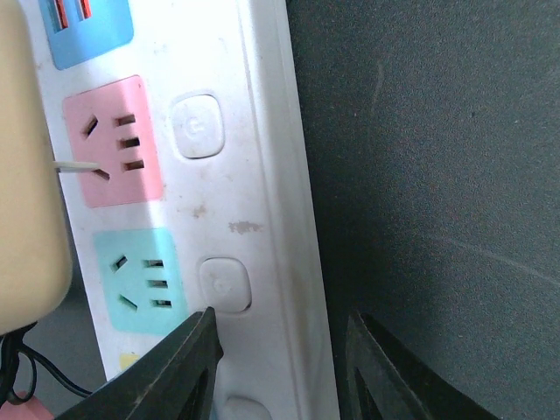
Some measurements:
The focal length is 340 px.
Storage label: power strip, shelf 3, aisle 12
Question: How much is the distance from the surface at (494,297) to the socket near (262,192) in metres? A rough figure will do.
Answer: 0.07 meters.

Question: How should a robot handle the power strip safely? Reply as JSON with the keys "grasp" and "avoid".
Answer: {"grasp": "hold the plastic casing by its long sides", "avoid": "poking into the slots or pressing the buttons"}

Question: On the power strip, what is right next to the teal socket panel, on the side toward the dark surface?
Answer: A white square button

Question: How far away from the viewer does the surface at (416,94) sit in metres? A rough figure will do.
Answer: 0.09 meters.

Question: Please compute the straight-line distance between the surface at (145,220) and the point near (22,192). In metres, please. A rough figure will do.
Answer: 0.04 meters.

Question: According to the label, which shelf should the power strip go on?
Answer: The power strip should go on shelf 3.

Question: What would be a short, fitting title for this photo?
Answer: White power strip with colourful sockets

